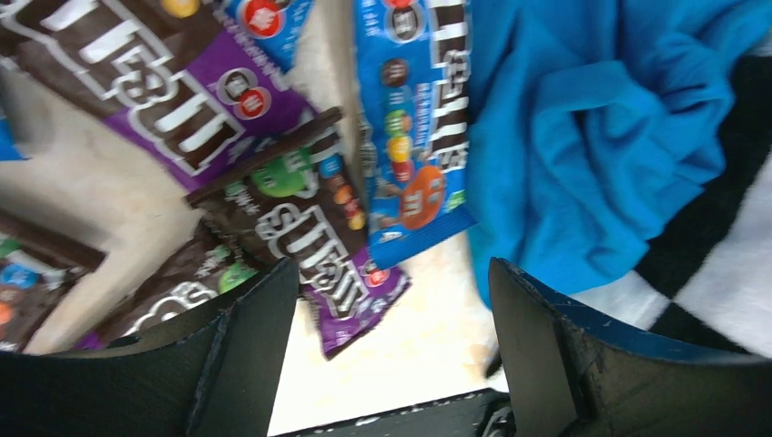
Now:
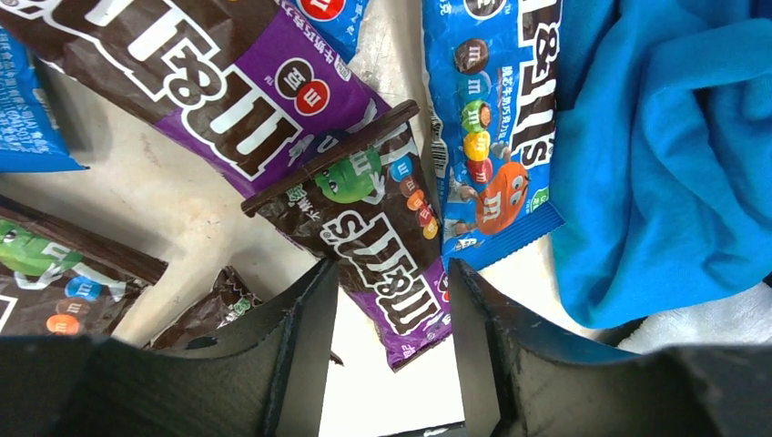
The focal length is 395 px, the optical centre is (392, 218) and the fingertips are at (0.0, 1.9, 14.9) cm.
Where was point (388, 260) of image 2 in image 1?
[320, 250]
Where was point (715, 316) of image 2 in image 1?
[602, 302]
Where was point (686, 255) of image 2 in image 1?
[572, 248]
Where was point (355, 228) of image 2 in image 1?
[289, 220]
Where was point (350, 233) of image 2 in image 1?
[285, 225]
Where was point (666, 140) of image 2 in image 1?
[552, 152]
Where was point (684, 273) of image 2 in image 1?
[571, 264]
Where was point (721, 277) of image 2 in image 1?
[601, 267]
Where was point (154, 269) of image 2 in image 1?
[92, 259]
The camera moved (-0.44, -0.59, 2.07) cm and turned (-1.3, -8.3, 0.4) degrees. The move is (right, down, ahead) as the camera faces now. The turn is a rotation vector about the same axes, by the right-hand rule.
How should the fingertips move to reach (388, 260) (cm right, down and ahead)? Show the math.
Match in image 1: (320, 250)
Lens distortion: small
With the camera's turn undone = (320, 250) rotated by (1.3, 8.3, -0.4) degrees = (378, 241)
Disparity in y = 241 − 260 = -19 px
Pixels from centre = 241 − 218 = 23 px
Depth = (focal length × move down − pixels from centre × move ahead) / disparity = (395 × (-0.59) − 23 × 2.07) / (-19) = (-233.05 − 47.61) / (-19) = -280.66 / (-19) = 14.8 cm
Right of the camera = (x − centre x) × depth / focal length = (388 − 392) × 14.8 / 395 = -0.1 cm
Down from the camera = (y − centre y) × depth / focal length = (260 − 218) × 14.8 / 395 = 1.6 cm
From the fingertips = (right, down, depth) − fingertips = (-0.1, 1.6, 14.8) − (0.0, 1.9, 14.9) = (-0.1, -0.3, -0.1) cm
Between the fingers? yes
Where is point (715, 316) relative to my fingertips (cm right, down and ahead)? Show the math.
Match in image 1: (602, 302)
Lens distortion: small
With the camera's turn undone = (602, 302) rotated by (1.3, 8.3, -0.4) degrees = (681, 298)
Disparity in x = 681 − 715 = -34 px
Pixels from centre = 681 − 392 = 289 px
Depth = (focal length × move right − pixels from centre × move ahead) / disparity = (395 × (-0.44) − 289 × 2.07) / (-34) = (-173.8 − 598.23) / (-34) = -772.03 / (-34) = 22.7 cm
Right of the camera ≈ 18.8 cm
Down from the camera ≈ 5.7 cm
From the fingertips = (right, down, depth) − fingertips = (18.8, 5.7, 22.7) − (0.0, 1.9, 14.9) = (18.8, 3.8, 7.8) cm
Between the fingers? no
